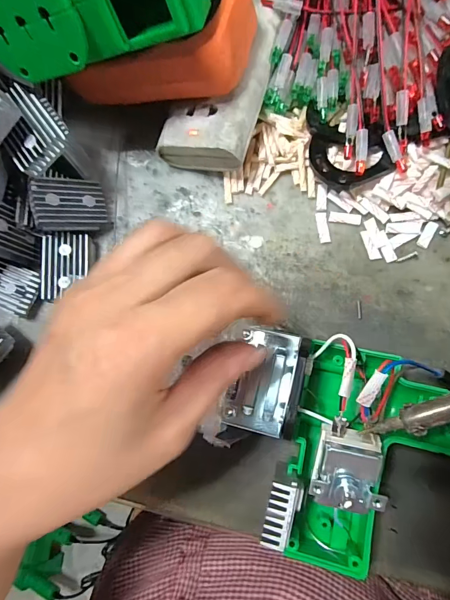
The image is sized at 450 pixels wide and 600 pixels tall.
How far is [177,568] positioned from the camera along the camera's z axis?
0.31 meters

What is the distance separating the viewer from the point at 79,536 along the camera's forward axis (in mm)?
884

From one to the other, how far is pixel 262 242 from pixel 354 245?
0.06 m

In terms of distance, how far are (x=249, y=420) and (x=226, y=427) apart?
0.02 metres

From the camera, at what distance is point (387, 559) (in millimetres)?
197

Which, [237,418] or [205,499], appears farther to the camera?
[205,499]

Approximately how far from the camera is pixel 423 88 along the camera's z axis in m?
0.22

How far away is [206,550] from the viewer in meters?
0.31

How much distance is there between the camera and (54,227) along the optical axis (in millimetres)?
241

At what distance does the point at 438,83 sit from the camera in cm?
21.4

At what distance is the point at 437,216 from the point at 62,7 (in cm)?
23.7

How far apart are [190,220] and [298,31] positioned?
0.460 feet

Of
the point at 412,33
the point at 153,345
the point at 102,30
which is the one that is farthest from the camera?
the point at 412,33

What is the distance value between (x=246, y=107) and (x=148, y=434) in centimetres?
20.3

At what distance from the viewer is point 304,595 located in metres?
0.27

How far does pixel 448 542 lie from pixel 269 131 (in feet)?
0.93

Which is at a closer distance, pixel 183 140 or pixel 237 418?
pixel 237 418

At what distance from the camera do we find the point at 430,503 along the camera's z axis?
203 millimetres

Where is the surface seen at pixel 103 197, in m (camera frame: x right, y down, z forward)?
(-0.086, -0.072, 0.257)

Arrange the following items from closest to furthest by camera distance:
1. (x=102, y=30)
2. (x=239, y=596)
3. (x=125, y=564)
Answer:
(x=102, y=30)
(x=239, y=596)
(x=125, y=564)

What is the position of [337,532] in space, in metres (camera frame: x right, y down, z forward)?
(0.065, 0.134, 0.196)

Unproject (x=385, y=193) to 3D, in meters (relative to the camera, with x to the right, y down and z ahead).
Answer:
(0.104, -0.068, 0.231)

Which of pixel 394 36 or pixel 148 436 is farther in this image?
pixel 394 36
